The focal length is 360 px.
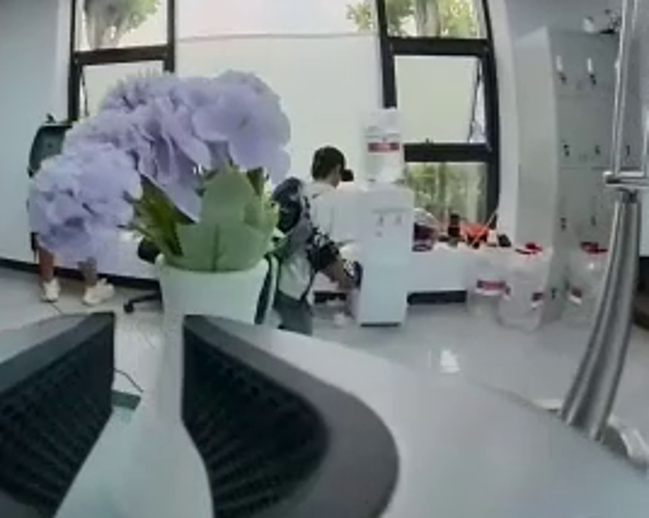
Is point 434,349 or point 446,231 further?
point 446,231

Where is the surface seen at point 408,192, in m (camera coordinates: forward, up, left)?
(2.297, 0.372, -0.500)

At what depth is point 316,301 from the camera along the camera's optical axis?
2.757m

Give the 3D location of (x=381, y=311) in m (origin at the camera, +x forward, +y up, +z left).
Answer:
(2.483, -0.318, -0.350)

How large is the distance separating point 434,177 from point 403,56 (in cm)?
97.0

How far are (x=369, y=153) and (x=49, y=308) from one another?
221.9 cm

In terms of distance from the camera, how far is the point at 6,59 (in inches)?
72.30

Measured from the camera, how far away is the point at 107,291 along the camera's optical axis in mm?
2224

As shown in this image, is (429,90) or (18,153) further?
(429,90)

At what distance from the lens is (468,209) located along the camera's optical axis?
3223mm

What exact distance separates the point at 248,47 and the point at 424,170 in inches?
66.90

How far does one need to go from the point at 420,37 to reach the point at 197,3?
1798 millimetres

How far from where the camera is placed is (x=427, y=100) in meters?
2.882

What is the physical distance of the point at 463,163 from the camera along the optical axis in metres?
3.103

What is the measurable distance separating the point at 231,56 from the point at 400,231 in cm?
174.5

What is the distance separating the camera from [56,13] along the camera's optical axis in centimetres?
184.5

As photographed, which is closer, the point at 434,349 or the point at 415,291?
the point at 434,349

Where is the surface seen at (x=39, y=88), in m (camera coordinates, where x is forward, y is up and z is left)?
(1.992, 1.250, 2.108)

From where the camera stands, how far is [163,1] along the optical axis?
223.1 centimetres

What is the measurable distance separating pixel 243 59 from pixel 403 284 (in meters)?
1.942

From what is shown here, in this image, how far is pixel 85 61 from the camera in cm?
221.5
